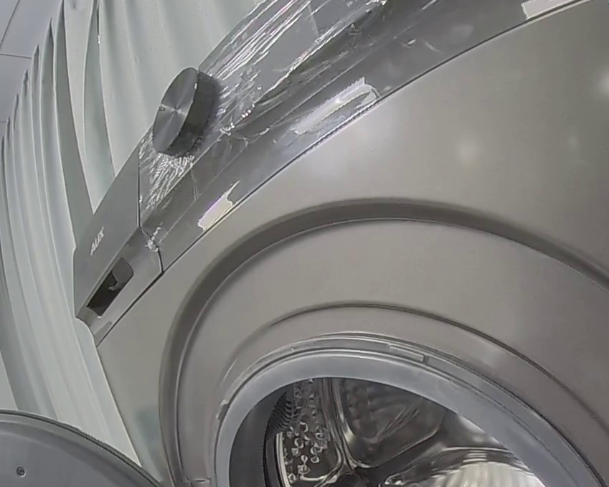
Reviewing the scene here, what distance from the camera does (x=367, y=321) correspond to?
0.190m

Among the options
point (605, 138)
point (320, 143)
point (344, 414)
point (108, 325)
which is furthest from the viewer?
point (344, 414)

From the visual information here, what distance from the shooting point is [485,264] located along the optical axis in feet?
0.484

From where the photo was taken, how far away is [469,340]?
15.5cm

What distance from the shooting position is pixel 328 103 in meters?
0.190

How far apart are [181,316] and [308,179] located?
15.3cm

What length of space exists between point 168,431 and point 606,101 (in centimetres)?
39.7

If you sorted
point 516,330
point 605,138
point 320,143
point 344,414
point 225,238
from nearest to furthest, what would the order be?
point 605,138 → point 516,330 → point 320,143 → point 225,238 → point 344,414

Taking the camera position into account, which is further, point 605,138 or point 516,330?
point 516,330

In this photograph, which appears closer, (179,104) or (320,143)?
(320,143)

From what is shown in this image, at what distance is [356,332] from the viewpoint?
193 millimetres

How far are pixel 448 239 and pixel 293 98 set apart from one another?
0.110 meters

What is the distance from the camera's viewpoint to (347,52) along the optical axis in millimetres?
180

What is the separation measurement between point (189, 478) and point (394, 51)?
0.383 metres

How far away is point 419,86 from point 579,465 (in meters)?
0.183

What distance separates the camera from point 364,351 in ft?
0.604

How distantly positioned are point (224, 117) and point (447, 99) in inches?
5.17

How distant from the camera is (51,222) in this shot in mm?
1578

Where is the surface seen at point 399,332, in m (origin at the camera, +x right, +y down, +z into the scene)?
(0.047, 0.043, 0.177)

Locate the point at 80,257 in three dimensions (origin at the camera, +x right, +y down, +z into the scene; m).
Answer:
(-0.256, 0.003, 0.412)

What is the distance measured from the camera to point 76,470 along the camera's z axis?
275 mm

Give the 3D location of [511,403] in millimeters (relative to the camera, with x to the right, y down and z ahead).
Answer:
(90, 66, 135)

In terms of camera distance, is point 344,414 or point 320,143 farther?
point 344,414
